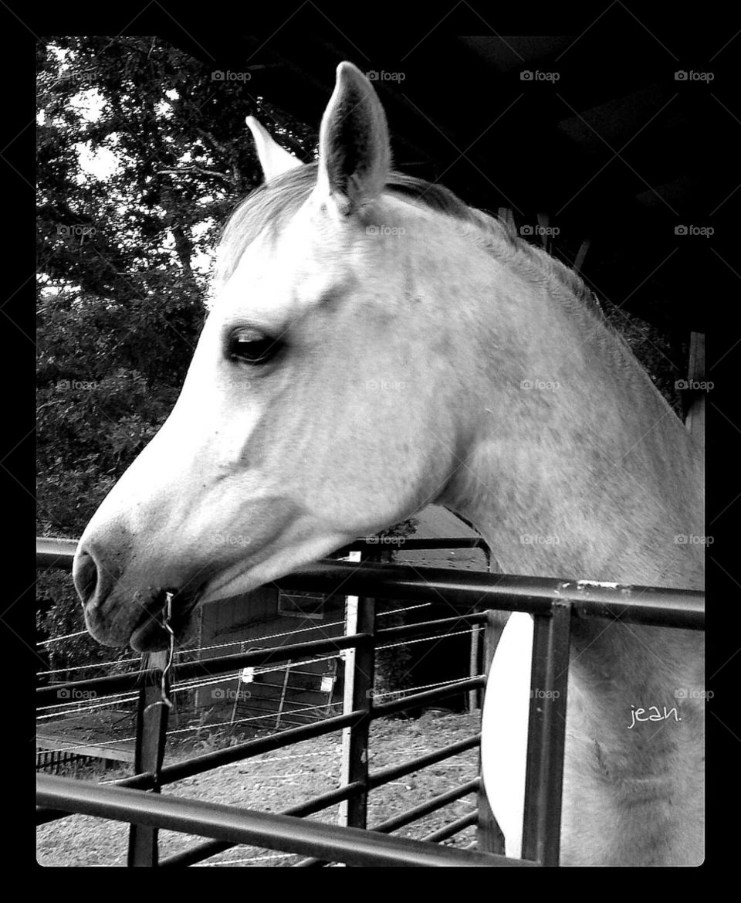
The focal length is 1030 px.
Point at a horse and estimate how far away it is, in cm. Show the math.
Location: (415, 420)
Edge pixels: (225, 225), (702, 859)
Size in the image = sqrt((702 - 225)^2 + (859 - 225)^2) = 793 px
Real size: about 90.0 cm
Distance from the camera = focal length * real size / size in the image = 1030 * 90.0 / 793 = 116.9 cm
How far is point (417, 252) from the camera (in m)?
1.21
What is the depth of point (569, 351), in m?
1.22
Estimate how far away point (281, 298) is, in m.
1.16
